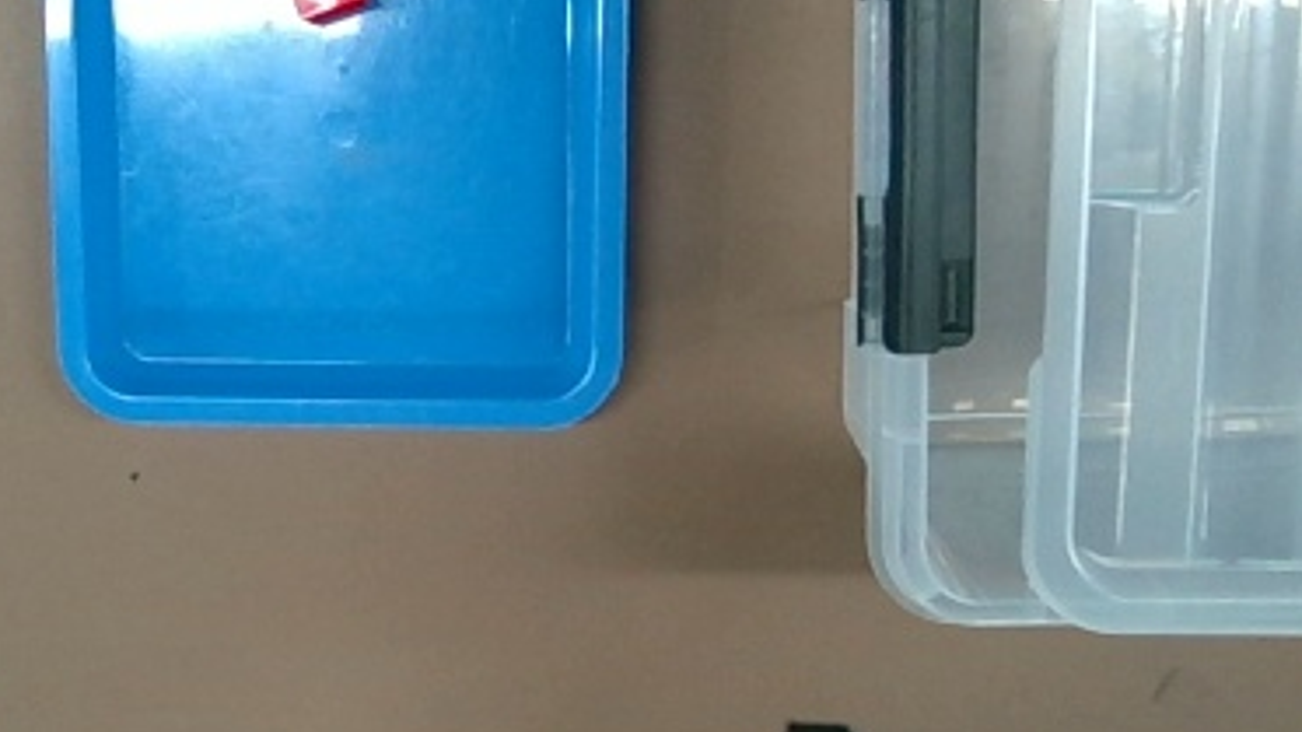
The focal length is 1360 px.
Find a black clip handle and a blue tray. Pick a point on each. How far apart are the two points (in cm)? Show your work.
Black clip handle: at (936, 85), depth: about 45.1 cm
Blue tray: at (89, 68), depth: about 62.8 cm
Difference in the image plane: about 33.3 cm
Depth difference = 62.8 - 45.1 = 17.7 cm
Straight-line distance = sqrt(difference in the image plane^2 + depth difference^2) = sqrt(33.3^2 + 17.7^2) = 37.7 cm
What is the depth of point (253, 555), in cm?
67.0
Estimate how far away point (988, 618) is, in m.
0.486
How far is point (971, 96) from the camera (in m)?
0.456
